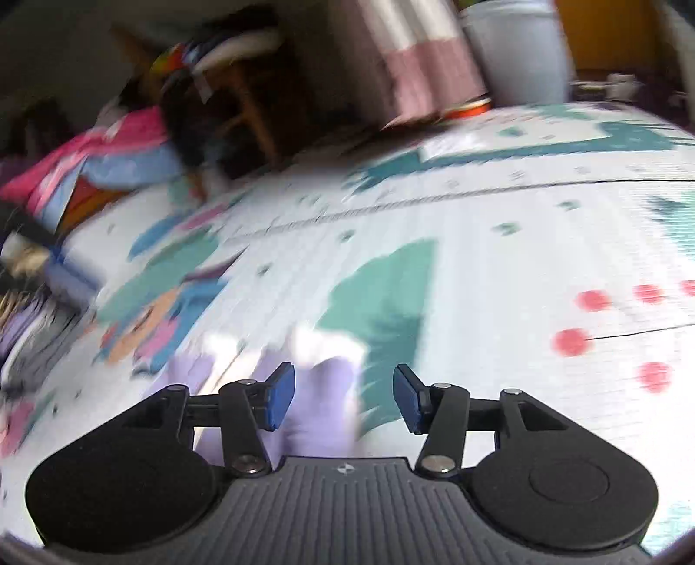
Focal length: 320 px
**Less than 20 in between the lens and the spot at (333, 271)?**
Yes

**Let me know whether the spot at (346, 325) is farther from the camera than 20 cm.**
Yes

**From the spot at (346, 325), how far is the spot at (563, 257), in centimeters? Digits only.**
19.1

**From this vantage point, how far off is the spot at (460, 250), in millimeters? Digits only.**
284

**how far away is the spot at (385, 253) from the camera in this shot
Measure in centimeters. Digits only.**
32.7

